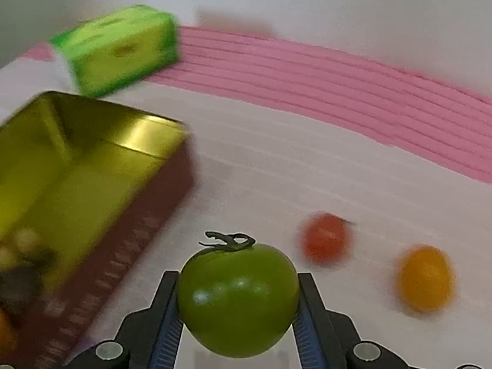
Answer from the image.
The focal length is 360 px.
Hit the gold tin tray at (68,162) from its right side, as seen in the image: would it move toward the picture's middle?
No.

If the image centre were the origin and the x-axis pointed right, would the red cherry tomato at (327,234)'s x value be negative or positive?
Positive.

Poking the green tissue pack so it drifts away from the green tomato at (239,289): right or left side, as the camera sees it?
Right.

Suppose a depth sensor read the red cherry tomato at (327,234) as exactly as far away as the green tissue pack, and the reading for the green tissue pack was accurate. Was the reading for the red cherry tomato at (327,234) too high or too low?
Too high.

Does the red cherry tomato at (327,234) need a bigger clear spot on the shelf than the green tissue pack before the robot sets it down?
No.

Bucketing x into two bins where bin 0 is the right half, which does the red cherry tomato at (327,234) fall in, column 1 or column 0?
Column 0.

